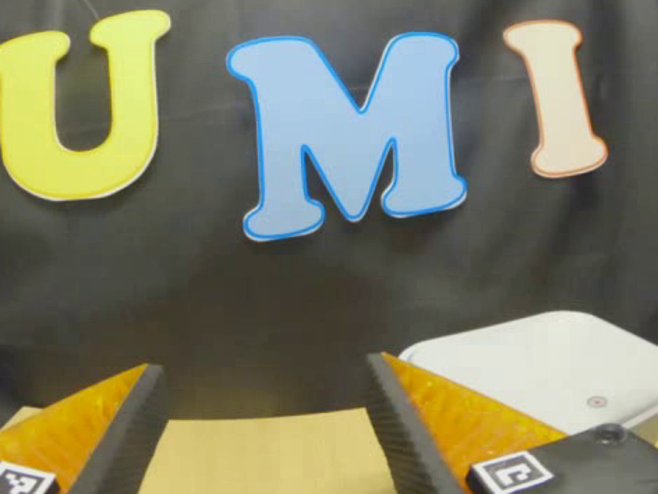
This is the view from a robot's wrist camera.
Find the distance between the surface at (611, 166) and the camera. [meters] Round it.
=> Approx. 0.55 meters.
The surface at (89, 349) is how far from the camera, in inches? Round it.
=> Approx. 22 inches.
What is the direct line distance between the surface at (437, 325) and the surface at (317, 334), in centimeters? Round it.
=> Approx. 16 centimeters.
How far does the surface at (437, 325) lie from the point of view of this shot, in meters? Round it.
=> Approx. 0.60 meters.
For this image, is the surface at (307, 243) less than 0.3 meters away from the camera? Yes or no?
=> No.
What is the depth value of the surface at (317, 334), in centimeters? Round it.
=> Approx. 60 centimeters.
